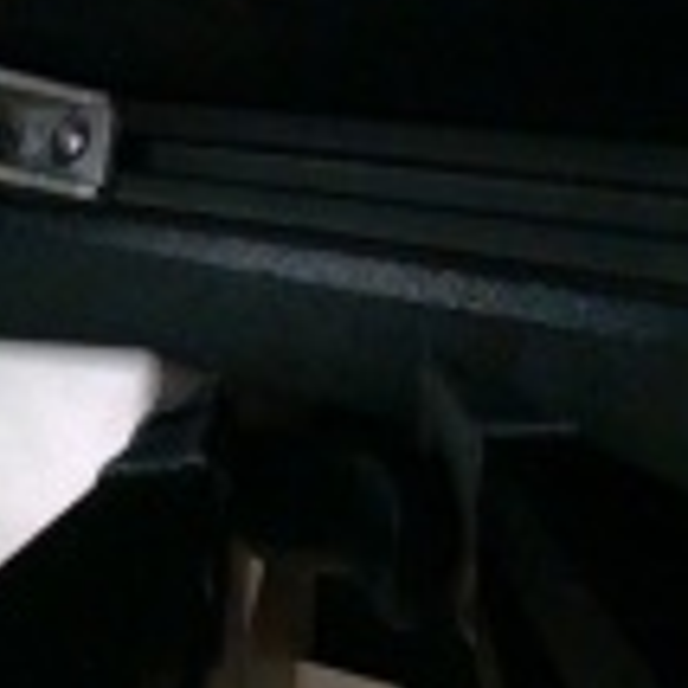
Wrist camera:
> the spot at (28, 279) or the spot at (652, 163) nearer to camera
spot at (652, 163)
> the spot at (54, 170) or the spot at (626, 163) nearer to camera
spot at (626, 163)
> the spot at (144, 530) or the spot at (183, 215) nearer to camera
spot at (144, 530)
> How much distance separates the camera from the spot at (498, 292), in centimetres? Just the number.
20.1
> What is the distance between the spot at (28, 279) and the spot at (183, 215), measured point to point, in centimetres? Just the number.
5.4
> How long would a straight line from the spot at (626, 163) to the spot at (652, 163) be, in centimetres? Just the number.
0.5
